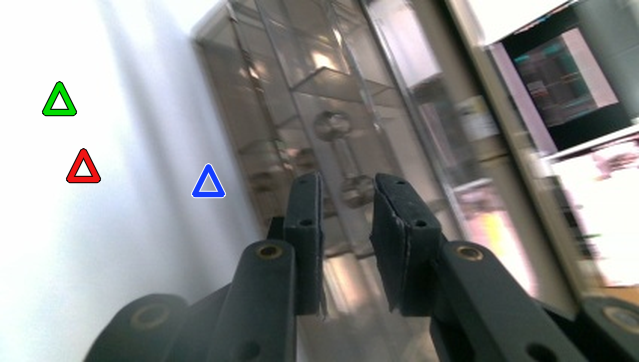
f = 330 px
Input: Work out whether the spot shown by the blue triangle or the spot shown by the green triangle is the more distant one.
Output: spot shown by the blue triangle
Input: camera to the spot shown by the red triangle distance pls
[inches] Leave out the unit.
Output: 5.2
